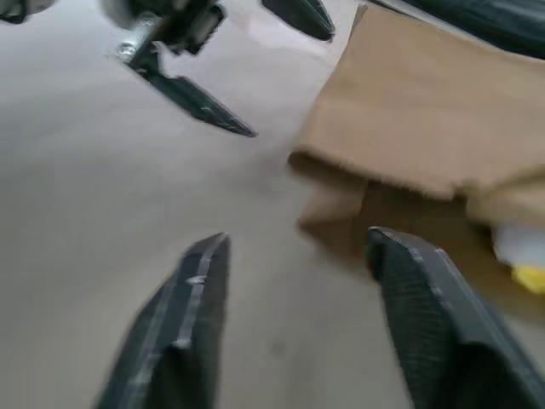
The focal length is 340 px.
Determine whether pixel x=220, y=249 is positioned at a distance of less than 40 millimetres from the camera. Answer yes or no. no
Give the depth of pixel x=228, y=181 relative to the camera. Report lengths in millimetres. 226
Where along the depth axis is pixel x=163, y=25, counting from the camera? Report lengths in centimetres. 20.7
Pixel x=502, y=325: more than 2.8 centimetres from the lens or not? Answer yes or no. yes
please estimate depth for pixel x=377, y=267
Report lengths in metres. 0.094
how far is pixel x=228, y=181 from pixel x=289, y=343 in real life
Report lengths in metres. 0.118
